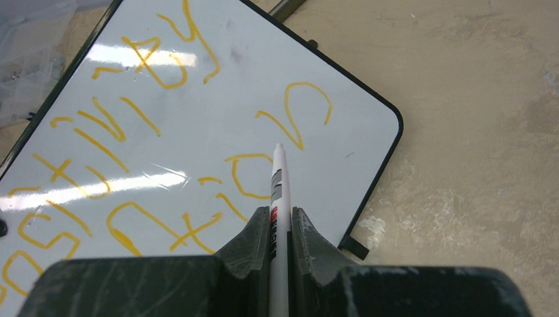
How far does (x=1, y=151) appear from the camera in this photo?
1.857ft

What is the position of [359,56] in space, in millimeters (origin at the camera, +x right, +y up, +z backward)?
(108, 136, -397)

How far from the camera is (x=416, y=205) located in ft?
1.048

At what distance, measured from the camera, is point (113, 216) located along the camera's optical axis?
0.246 metres

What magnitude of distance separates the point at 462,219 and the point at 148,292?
34.3cm

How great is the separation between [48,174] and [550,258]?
44.9 cm

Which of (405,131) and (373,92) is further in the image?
(405,131)

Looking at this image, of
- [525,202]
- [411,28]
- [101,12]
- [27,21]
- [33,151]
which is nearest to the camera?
[33,151]

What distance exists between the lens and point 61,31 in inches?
23.86

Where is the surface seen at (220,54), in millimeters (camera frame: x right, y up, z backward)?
(-52, 92, -266)

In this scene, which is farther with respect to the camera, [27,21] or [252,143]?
[27,21]

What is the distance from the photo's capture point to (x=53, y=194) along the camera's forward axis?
240 mm

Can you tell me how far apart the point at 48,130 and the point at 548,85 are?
1.604ft

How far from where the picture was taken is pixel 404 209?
0.322 meters

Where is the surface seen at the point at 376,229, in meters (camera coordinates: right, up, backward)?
(0.107, -0.078, -0.324)

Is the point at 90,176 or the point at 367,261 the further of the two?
the point at 367,261

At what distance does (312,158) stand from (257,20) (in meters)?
0.134

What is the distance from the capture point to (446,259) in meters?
0.295

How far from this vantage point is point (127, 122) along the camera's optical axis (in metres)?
0.251

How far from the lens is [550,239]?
0.274 metres

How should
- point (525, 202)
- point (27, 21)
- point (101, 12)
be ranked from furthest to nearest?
1. point (27, 21)
2. point (101, 12)
3. point (525, 202)

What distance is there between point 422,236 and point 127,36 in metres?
0.340
